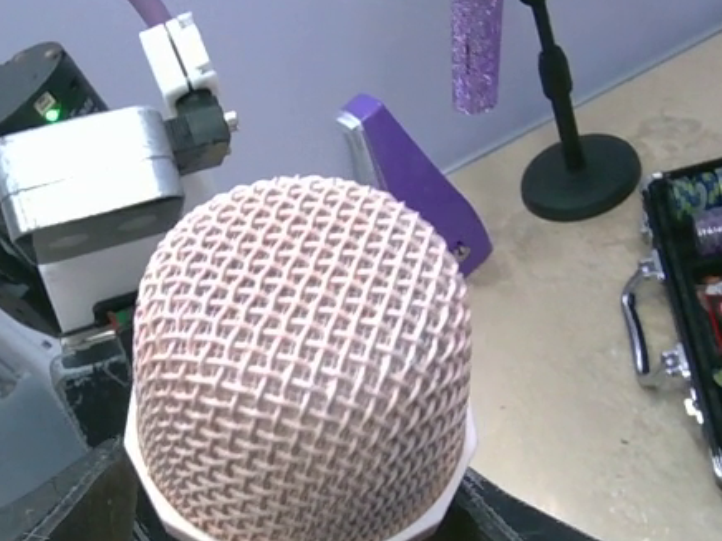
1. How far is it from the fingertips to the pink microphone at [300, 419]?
7.0 centimetres
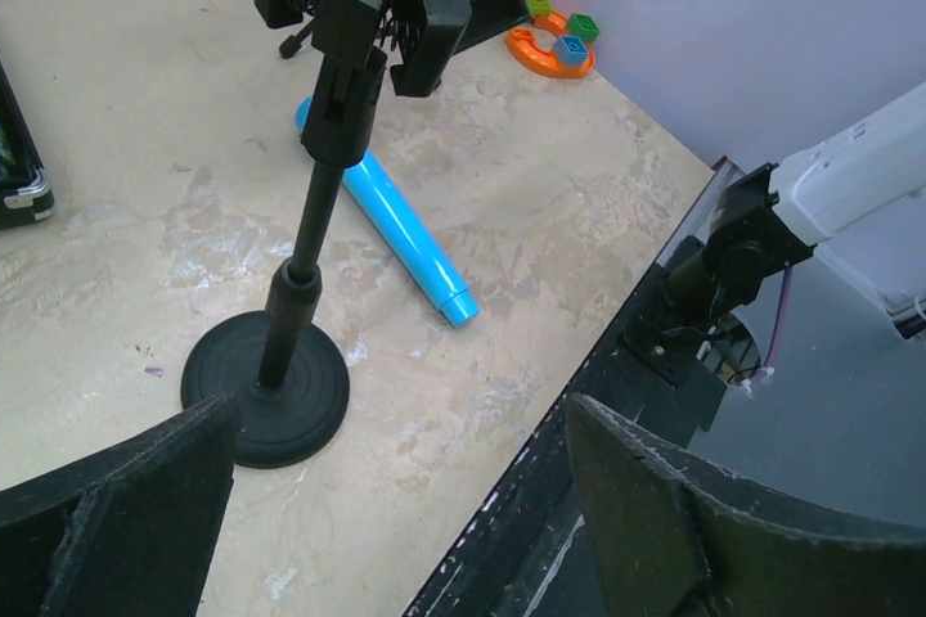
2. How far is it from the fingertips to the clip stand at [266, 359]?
20.1 centimetres
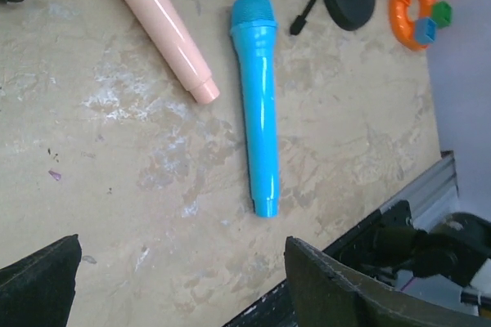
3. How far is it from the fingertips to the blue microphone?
27.7 centimetres
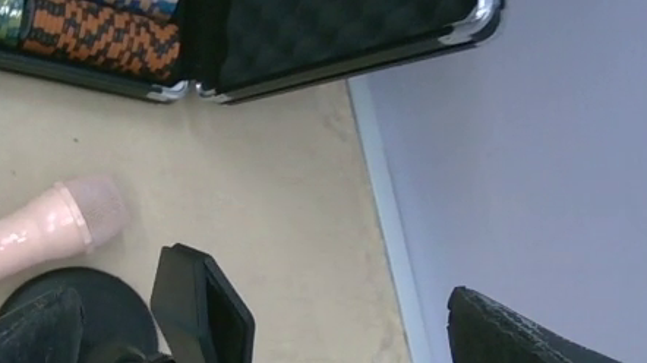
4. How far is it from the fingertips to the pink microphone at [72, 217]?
26.5 centimetres
